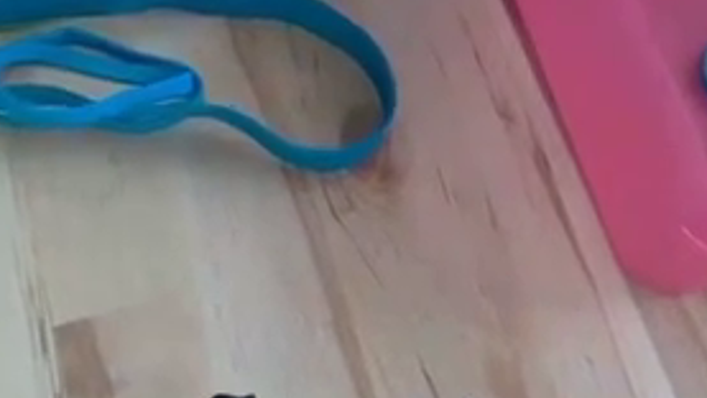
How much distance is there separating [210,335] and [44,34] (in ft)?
0.391

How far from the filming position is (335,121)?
0.282 metres

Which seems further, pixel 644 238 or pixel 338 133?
pixel 338 133

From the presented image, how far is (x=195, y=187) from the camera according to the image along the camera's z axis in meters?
0.264

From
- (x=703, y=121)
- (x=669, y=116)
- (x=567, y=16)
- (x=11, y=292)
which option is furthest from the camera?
(x=703, y=121)

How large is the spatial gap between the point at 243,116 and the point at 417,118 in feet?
0.198

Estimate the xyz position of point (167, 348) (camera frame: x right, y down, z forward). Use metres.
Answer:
(-0.055, 0.044, 0.239)

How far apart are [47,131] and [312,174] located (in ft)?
0.288

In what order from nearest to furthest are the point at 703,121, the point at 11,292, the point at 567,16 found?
the point at 11,292
the point at 567,16
the point at 703,121

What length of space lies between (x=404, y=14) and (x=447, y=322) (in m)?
0.116

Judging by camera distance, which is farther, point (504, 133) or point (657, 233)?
point (504, 133)

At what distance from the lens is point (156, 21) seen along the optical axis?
291 millimetres

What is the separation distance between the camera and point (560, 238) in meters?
0.272

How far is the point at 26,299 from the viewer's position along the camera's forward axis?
0.240 meters

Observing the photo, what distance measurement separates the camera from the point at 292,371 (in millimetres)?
241

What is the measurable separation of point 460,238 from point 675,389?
7.8 cm

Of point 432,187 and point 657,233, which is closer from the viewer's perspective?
point 657,233

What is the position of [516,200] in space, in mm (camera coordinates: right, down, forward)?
(52, 1, 277)

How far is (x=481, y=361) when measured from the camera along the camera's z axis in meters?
0.250

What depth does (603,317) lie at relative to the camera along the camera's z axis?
0.261 meters

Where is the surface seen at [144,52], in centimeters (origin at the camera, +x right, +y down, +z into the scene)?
(-7.2, -5.0, 28.4)

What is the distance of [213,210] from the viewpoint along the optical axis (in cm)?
26.1

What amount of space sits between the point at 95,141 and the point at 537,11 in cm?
15.4
